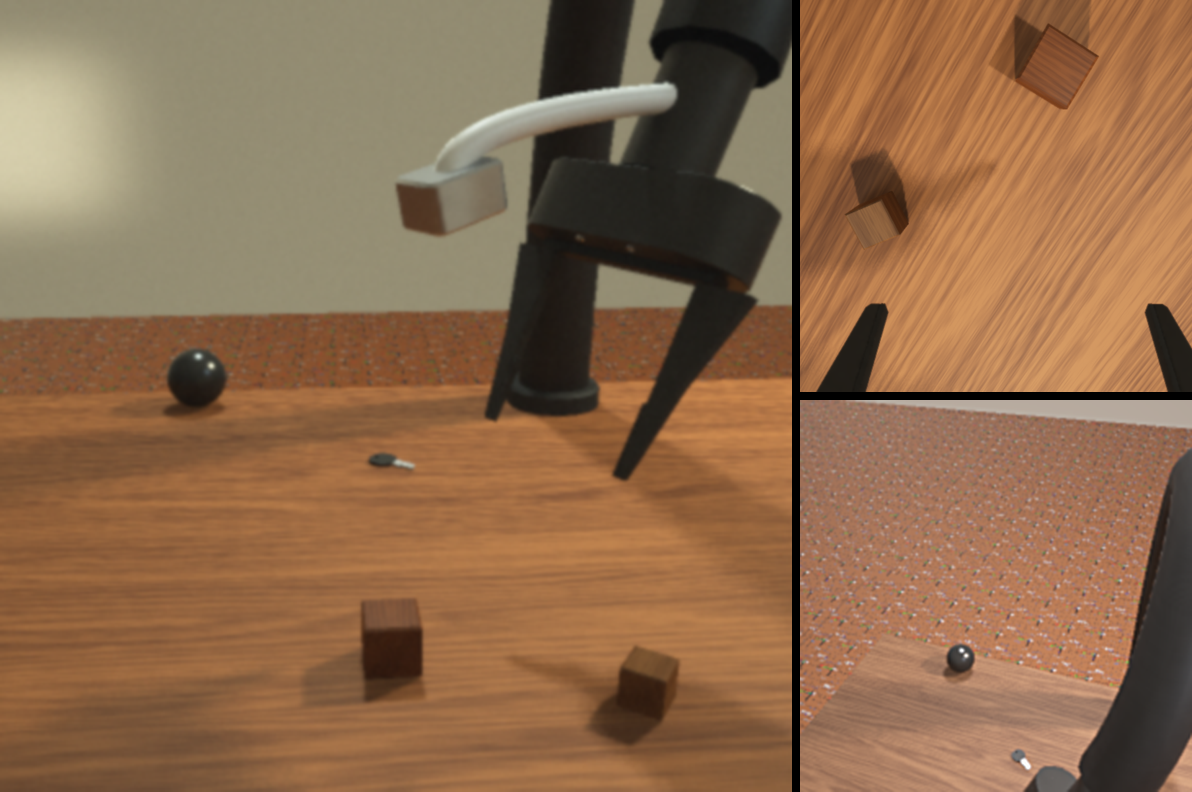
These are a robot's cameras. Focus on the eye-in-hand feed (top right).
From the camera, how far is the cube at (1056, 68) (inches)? around 7.6 in
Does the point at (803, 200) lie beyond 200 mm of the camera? yep
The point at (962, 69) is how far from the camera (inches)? around 8.8 in
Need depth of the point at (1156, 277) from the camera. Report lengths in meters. around 0.250 m
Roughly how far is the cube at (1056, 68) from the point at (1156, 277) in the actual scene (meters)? around 0.151 m
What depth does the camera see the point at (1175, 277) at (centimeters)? around 25.0 cm
